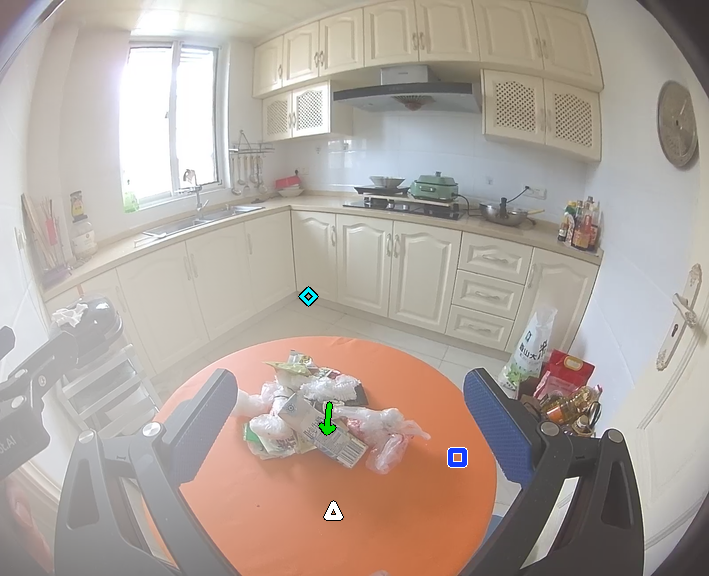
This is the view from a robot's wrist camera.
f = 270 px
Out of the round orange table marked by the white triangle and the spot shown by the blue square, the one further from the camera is the spot shown by the blue square.
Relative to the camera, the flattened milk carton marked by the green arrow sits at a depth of 310 millimetres.
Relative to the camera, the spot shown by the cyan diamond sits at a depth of 2118 millimetres.
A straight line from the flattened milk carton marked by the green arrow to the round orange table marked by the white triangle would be 107 millimetres long.
